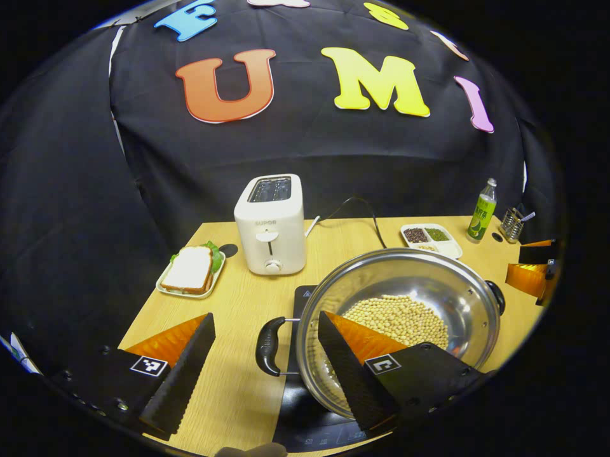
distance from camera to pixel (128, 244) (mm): 437
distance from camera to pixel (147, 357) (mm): 58
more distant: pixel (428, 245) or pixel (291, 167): pixel (291, 167)
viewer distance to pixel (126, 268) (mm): 428
